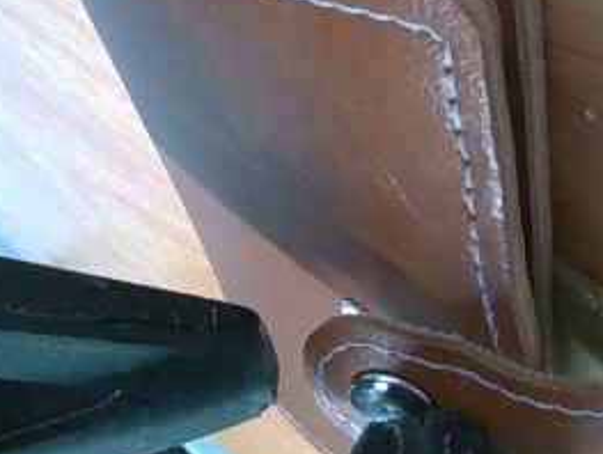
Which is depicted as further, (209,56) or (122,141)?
(122,141)

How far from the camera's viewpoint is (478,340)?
0.089m

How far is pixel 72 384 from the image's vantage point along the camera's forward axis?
0.354ft

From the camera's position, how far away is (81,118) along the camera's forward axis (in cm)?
22.2

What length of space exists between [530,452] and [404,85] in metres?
0.041

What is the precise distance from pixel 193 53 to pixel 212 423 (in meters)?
0.046

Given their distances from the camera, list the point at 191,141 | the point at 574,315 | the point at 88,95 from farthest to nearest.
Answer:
the point at 88,95 > the point at 191,141 > the point at 574,315

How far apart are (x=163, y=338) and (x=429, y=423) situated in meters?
0.031

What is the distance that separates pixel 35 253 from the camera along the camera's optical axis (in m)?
0.436

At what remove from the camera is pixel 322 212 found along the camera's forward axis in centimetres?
9.8

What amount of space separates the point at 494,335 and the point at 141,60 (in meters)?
0.056

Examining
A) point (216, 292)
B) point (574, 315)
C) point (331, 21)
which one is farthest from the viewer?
point (216, 292)

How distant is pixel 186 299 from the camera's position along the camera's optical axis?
104mm

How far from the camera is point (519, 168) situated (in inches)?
3.00

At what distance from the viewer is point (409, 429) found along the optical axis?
88 millimetres

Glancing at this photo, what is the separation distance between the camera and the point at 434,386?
0.300 feet

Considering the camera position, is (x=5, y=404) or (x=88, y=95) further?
(x=88, y=95)

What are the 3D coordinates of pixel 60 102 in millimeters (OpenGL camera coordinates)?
(-58, 31, -226)

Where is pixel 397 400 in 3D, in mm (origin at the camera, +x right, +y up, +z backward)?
(10, -18, -95)

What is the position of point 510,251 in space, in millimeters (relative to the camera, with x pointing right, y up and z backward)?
(18, -2, -76)

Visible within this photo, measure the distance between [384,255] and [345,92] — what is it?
0.069 feet

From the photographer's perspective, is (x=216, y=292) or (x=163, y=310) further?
(x=216, y=292)
